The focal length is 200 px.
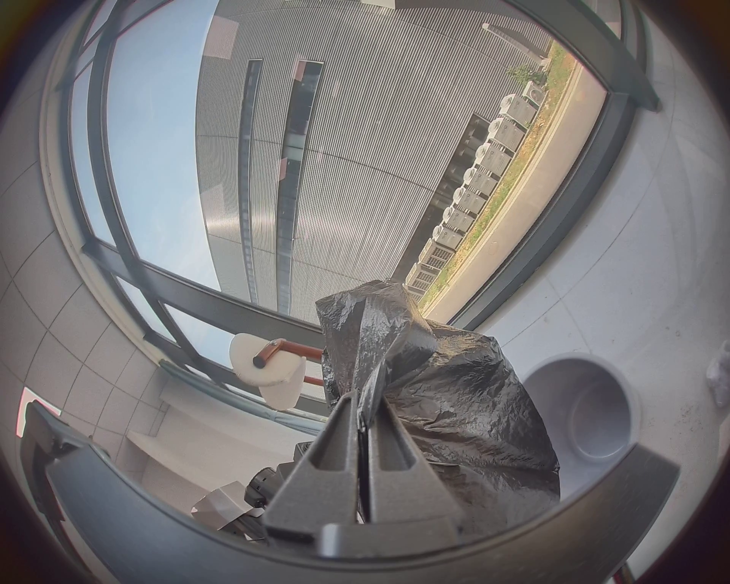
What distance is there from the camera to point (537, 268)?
0.51m

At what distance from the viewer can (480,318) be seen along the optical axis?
67.9 centimetres

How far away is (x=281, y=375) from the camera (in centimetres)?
37.4

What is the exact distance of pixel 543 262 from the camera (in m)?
0.49

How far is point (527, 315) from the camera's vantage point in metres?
0.51
